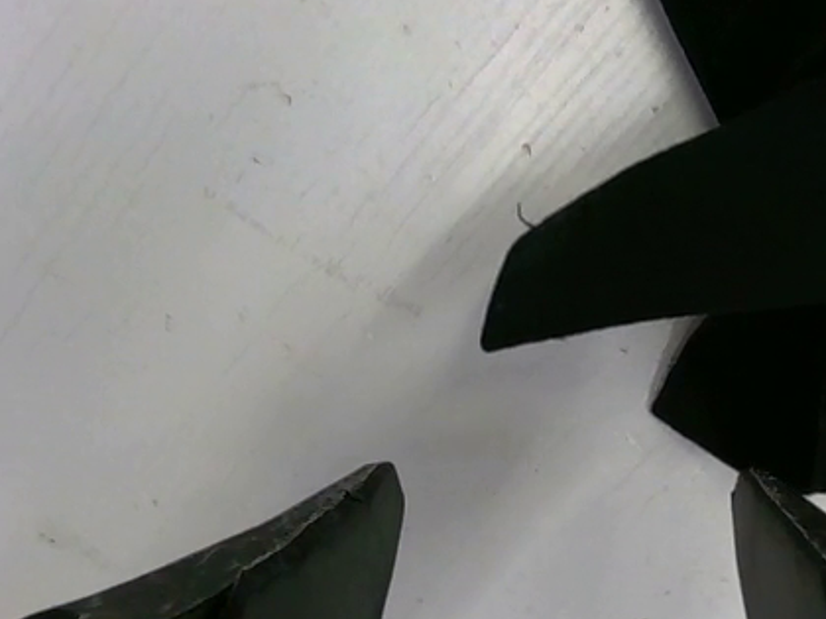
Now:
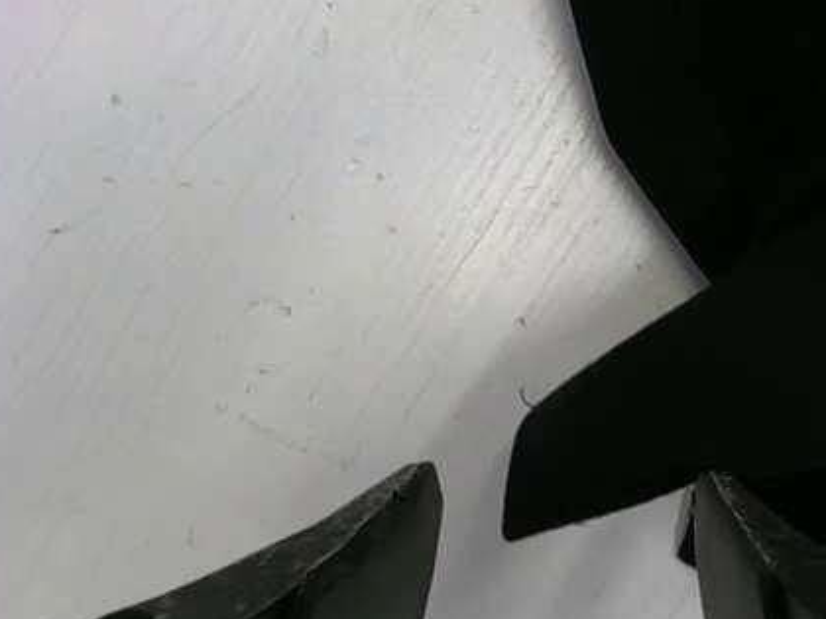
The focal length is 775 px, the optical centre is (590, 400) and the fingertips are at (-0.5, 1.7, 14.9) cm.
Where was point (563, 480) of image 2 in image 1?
[549, 297]
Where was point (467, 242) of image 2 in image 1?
[482, 55]
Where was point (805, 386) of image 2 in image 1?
[801, 226]
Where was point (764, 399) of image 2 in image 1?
[757, 235]
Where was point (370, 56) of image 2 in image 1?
out of view
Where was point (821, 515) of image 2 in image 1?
[796, 372]
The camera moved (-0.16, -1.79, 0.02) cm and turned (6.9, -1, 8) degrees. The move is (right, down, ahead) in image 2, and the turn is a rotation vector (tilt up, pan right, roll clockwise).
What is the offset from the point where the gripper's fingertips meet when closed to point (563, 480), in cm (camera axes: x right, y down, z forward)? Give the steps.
In image 1: (549, 297)
Lens distortion: small
With the camera's turn undone = (549, 297) rotated by (-6.9, 1, -8) degrees = (555, 396)
Disparity in y = 396 - 480 = -84 px
Pixels from centre = 396 - 400 = -4 px
Depth = (focal length * move down - pixels from centre * move ahead) / disparity = (775 * (-1.79) - (-4) * 0.02) / (-84) = (-1387.25 - (-0.08)) / (-84) = -1387.17 / (-84) = 16.5 cm
Right of the camera = (x - centre x) * depth / focal length = (563 - 590) * 16.5 / 775 = -0.6 cm
Down from the camera = (y - centre y) * depth / focal length = (480 - 400) * 16.5 / 775 = 1.7 cm
Offset = (right, down, depth) - fingertips = (-0.6, 1.7, 16.5) - (-0.5, 1.7, 14.9) = (-0.1, 0.0, 1.6) cm
Between the fingers? maybe
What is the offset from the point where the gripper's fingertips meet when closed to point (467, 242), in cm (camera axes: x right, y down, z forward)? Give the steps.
In image 1: (482, 55)
Lens distortion: small
With the camera's turn undone = (482, 55) rotated by (-6.9, 1, -8) degrees = (462, 178)
Disparity in y = 178 - 242 = -64 px
Pixels from centre = 178 - 400 = -222 px
Depth = (focal length * move down - pixels from centre * move ahead) / disparity = (775 * (-1.79) - (-222) * 0.02) / (-64) = (-1387.25 - (-4.44)) / (-64) = -1382.81 / (-64) = 21.6 cm
Right of the camera = (x - centre x) * depth / focal length = (467 - 590) * 21.6 / 775 = -3.4 cm
Down from the camera = (y - centre y) * depth / focal length = (242 - 400) * 21.6 / 775 = -4.4 cm
Offset = (right, down, depth) - fingertips = (-3.4, -4.4, 21.6) - (-0.5, 1.7, 14.9) = (-2.9, -6.1, 6.7) cm
Between the fingers? no
